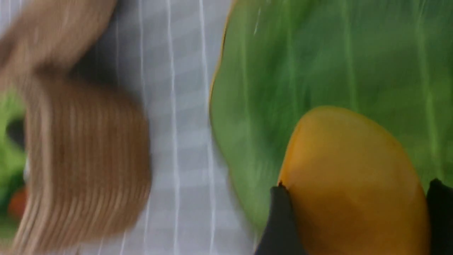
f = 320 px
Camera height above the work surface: 253 mm
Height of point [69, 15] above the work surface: 44 mm
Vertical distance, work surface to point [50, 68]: 47 mm
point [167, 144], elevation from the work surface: 0 mm
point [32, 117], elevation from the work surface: 109 mm
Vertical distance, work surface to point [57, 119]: 100 mm
